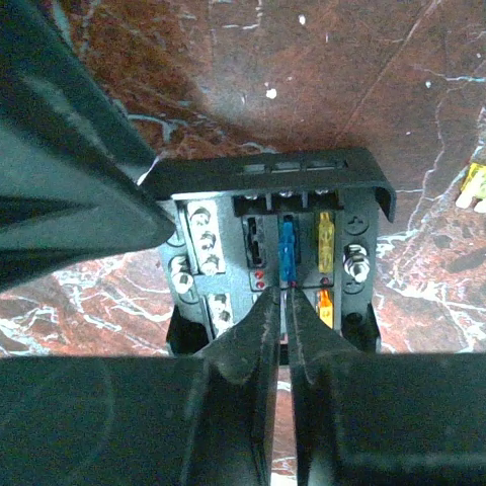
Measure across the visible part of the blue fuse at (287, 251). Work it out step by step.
True size ≈ 2.2 cm
Opposite edges: (286, 221), (288, 282)
Apparent size = √((288 − 286)² + (282 − 221)²) = 61 px
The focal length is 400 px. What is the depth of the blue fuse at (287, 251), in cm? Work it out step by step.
Depth = focal length × true size ÷ apparent size = 400 × 2.2 ÷ 61 = 14.4 cm
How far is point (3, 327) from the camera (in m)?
0.20
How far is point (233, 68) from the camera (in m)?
0.13
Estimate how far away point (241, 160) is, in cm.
14.2
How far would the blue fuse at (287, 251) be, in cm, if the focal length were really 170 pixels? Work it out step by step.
Depth = focal length × true size ÷ apparent size = 170 × 2.2 ÷ 61 = 6.1 cm
